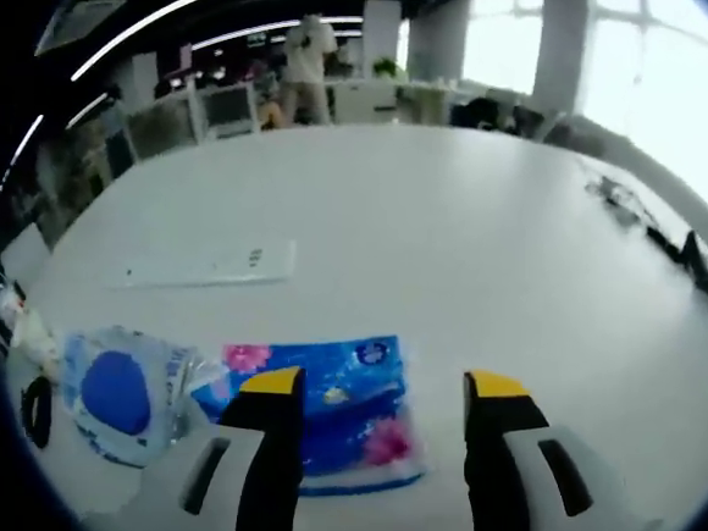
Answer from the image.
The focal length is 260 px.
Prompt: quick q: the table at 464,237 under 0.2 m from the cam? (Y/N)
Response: N

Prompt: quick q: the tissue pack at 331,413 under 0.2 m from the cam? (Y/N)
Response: Y

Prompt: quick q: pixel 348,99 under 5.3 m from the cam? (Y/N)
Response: Y

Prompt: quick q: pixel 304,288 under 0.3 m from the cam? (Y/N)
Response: Y

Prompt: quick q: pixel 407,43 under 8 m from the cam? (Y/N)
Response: Y

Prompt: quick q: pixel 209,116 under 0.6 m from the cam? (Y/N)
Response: N

